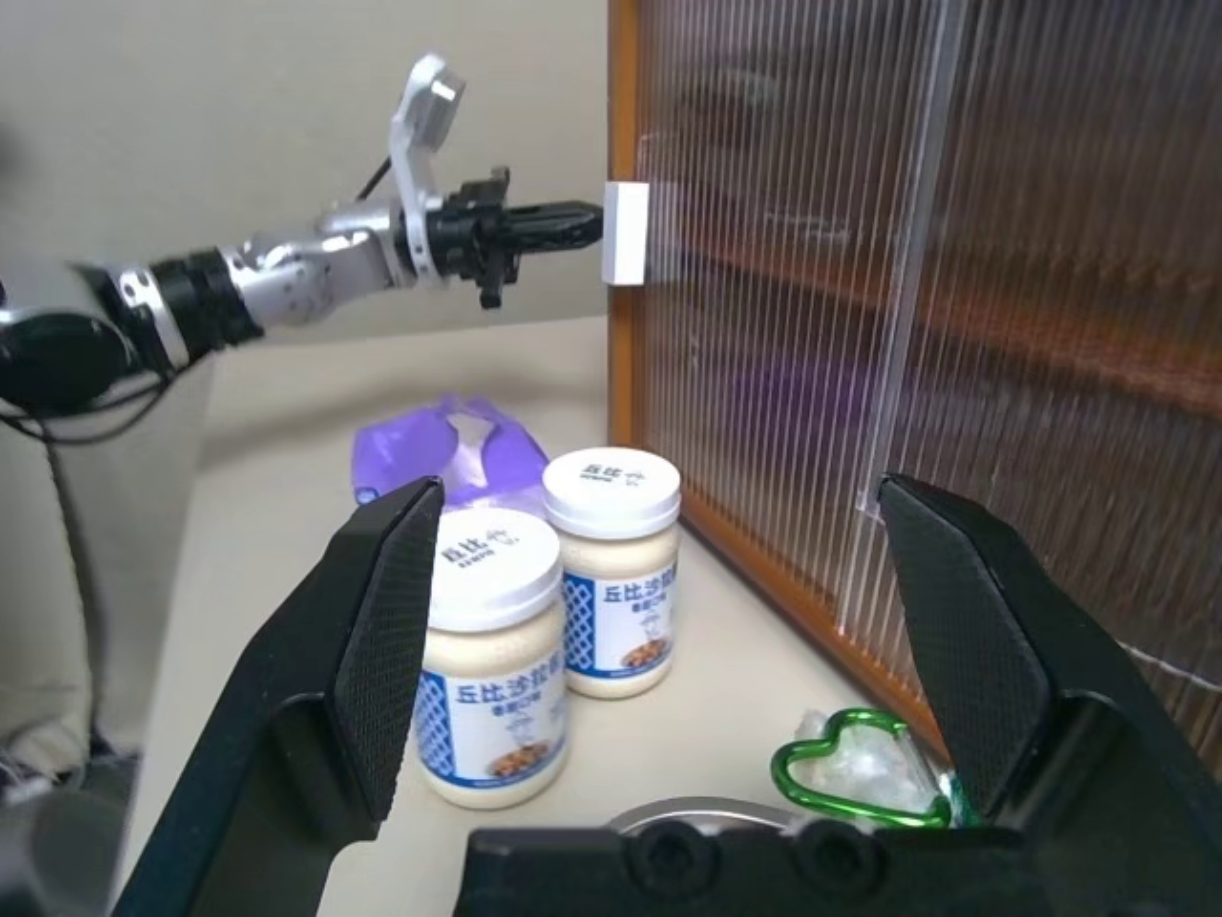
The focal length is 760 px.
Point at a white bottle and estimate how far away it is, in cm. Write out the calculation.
Pixel: (608, 497)
Opposite edges: (611, 447), (611, 698)
Size in the image = 698 − 447 = 251 px
True size ≈ 9.9 cm
Depth = focal length × true size ÷ size in the image = 760 × 9.9 ÷ 251 = 30.0 cm
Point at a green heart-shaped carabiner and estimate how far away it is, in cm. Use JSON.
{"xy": [783, 778], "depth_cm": 16.9}
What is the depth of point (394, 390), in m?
0.607
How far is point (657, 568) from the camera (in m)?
0.282
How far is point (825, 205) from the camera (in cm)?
27.1
